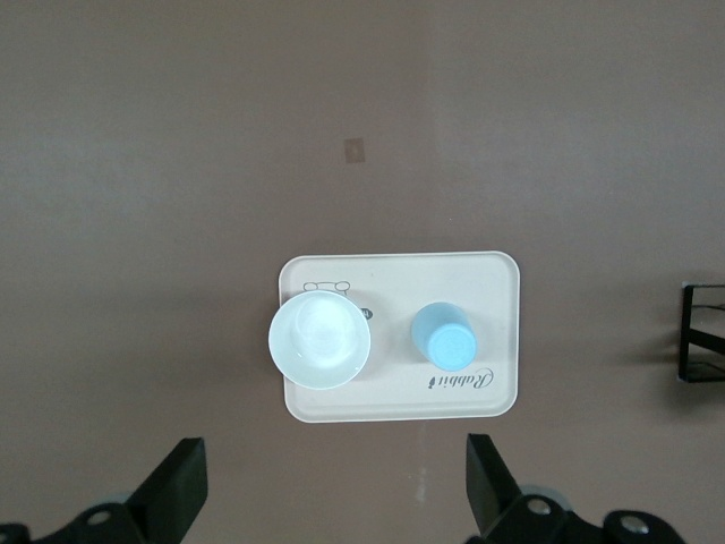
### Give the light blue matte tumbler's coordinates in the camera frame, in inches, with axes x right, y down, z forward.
3.5, 2.7, 19.3

